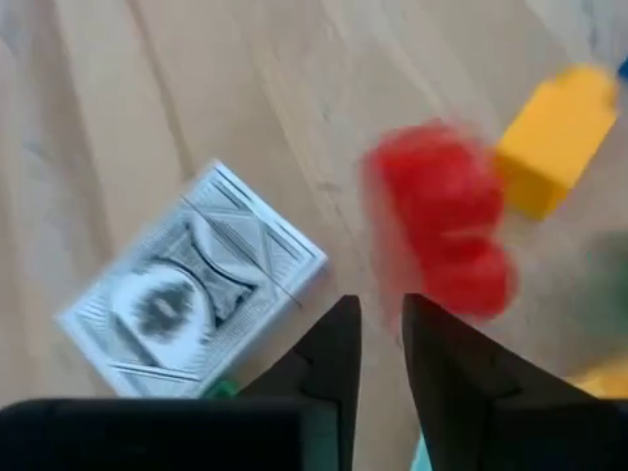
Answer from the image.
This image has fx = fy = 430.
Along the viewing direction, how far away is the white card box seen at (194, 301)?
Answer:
Depth: 16.4 centimetres.
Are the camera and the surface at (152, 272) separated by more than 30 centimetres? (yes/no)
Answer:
No.
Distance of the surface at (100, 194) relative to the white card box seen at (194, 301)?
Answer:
Roughly 8.7 centimetres.
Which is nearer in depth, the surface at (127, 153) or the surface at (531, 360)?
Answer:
The surface at (531, 360) is the nearer one.
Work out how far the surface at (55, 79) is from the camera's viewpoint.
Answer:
I'd say 23.9 centimetres.
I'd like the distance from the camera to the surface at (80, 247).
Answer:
Its depth is about 20.3 centimetres.
